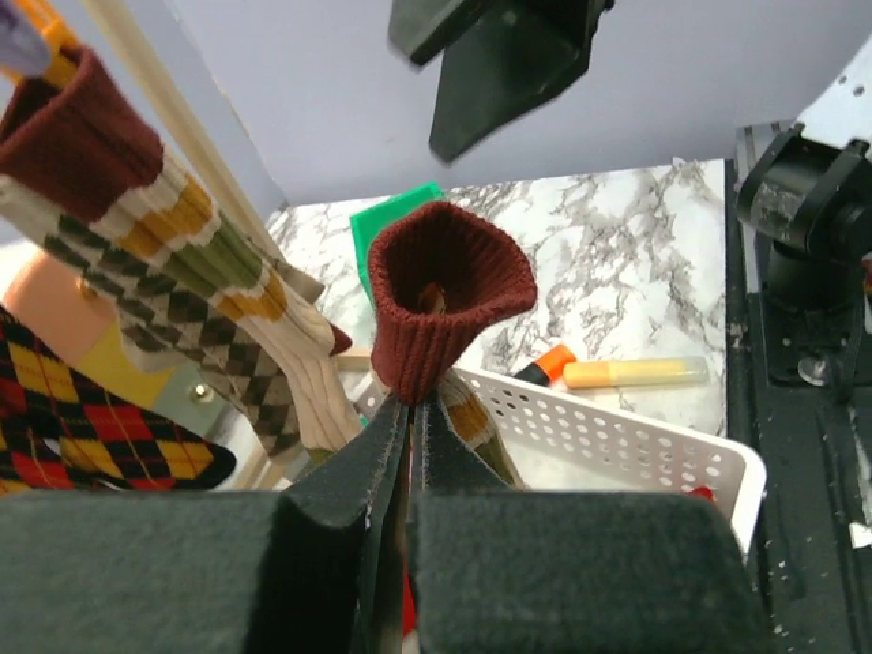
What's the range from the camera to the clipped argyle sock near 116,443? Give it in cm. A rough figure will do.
~42 centimetres
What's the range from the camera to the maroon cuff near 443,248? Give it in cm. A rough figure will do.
~13 centimetres
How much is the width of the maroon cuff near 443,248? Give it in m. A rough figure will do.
~0.04 metres
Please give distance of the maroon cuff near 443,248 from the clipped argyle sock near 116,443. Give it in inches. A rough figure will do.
~16 inches
